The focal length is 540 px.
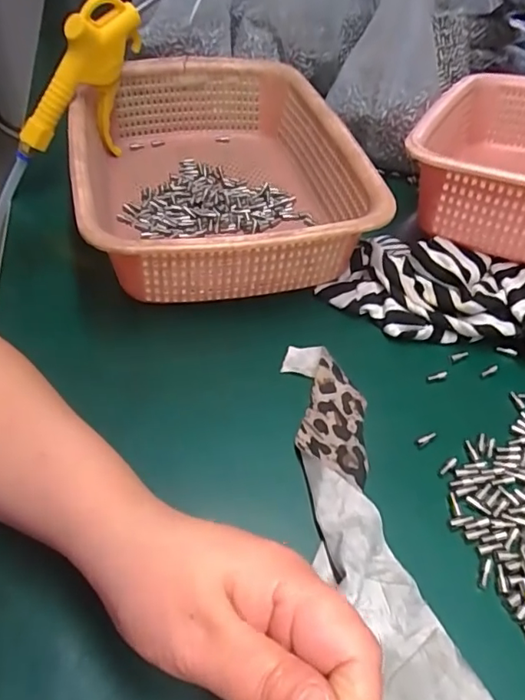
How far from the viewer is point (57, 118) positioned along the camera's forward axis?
463 millimetres

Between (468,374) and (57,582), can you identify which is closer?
(57,582)

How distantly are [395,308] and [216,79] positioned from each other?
32.5 cm

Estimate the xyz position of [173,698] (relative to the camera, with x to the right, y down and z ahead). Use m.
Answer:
(-0.037, 0.143, 0.225)

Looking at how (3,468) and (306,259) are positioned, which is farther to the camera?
(306,259)

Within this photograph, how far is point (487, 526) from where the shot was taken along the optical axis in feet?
0.954

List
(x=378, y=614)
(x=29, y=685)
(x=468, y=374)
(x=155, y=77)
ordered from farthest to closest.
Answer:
(x=155, y=77)
(x=468, y=374)
(x=378, y=614)
(x=29, y=685)

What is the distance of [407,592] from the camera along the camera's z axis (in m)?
0.264

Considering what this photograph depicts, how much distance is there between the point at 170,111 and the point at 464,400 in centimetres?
41.9

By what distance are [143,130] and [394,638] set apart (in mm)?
512

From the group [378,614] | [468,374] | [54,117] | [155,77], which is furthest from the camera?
[155,77]

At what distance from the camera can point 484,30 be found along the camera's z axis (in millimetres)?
734

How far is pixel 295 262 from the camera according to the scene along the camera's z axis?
37.6 centimetres

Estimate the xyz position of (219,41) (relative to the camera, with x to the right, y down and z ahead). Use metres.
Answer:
(-0.049, -0.352, 0.613)

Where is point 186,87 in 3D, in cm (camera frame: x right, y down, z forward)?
(-7.7, -26.7, 54.6)

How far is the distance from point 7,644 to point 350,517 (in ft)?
0.552

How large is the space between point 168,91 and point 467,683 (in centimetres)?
54.2

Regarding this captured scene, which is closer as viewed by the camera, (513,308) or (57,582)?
(57,582)

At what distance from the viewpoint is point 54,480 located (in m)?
0.227

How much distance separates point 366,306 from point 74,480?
0.796 feet

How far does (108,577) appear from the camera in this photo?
0.198 meters

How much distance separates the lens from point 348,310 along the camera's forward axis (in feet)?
1.324

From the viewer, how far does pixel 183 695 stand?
0.742 feet
